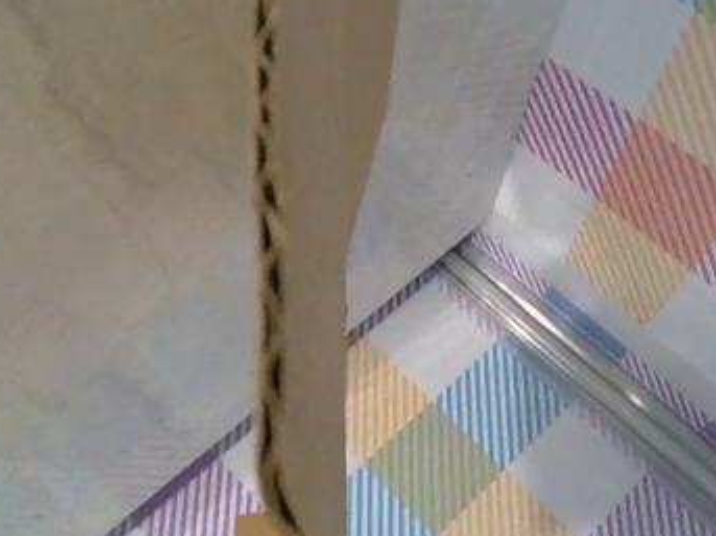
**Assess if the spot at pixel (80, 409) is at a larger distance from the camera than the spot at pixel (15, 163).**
yes

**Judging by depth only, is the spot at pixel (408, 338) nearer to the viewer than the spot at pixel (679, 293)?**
no

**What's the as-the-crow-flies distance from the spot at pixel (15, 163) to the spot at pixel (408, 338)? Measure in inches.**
20.7 inches

